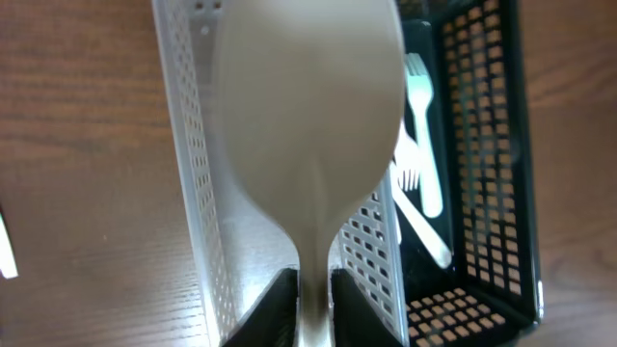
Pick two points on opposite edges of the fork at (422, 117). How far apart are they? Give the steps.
True size ≈ 15.6 cm
Edge pixels: (417, 54), (430, 217)
Size in pixels = √((430 - 417)² + (217 - 54)²) = 164 px
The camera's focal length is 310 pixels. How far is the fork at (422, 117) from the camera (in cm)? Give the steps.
Distance from the camera = focal length × true size / size in pixels = 310 × 15.6 / 164 = 29.5 cm
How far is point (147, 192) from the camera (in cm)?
25.1
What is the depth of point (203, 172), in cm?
23.0
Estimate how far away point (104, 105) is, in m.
0.239
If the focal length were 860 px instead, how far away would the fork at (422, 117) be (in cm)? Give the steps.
Distance from the camera = focal length × true size / size in pixels = 860 × 15.6 / 164 = 81.8 cm
